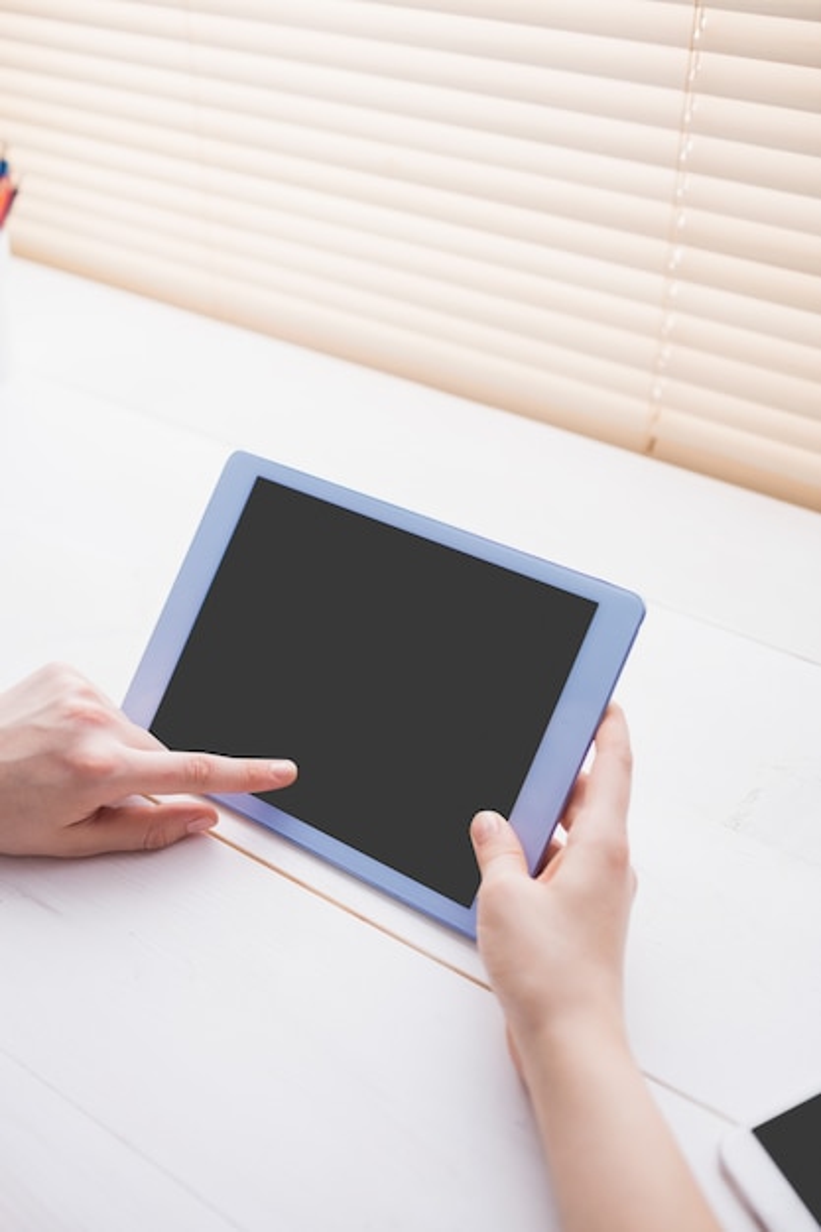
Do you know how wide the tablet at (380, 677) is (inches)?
9 in
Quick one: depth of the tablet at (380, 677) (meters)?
0.89 m
